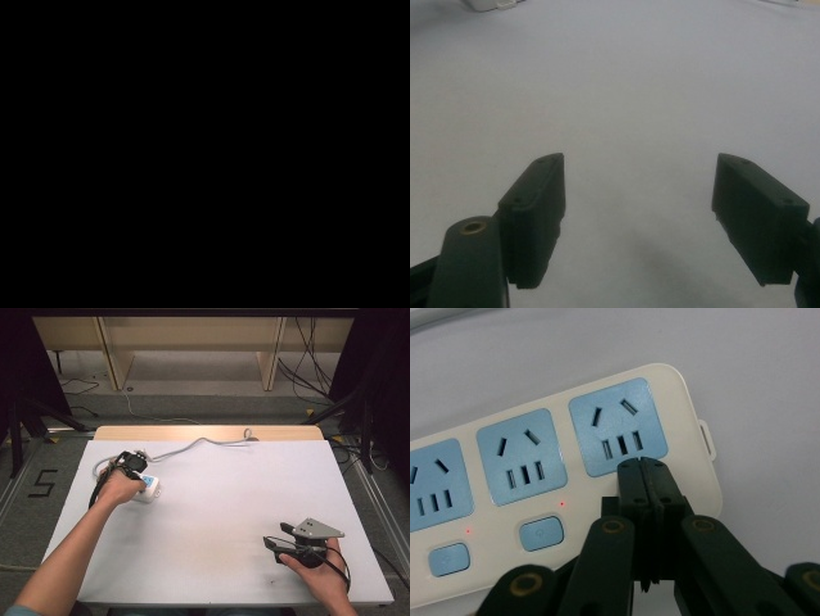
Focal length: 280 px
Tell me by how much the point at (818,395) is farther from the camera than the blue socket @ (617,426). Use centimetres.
2.1 centimetres

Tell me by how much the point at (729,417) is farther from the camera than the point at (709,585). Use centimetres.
8.2 centimetres

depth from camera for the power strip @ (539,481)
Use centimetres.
11.5 centimetres

